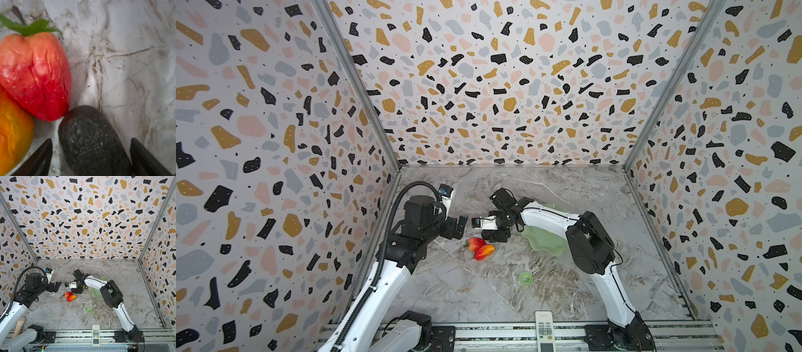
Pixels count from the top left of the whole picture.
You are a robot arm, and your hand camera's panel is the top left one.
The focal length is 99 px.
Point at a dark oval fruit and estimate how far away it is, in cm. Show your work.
Pixel: (89, 137)
Edge pixels: (65, 159), (117, 135)
Apparent size = sqrt((117 - 65)^2 + (159 - 135)^2) = 57 px
Actual size ≈ 4.3 cm
Depth = focal length * actual size / apparent size = 99 * 4.3 / 57 = 7.5 cm
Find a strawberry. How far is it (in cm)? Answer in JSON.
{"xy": [35, 73], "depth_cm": 6.7}
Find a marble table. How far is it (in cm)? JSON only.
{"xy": [166, 76], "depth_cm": 14.0}
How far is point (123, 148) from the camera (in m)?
0.082
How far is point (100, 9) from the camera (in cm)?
12.4
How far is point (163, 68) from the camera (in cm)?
14.0
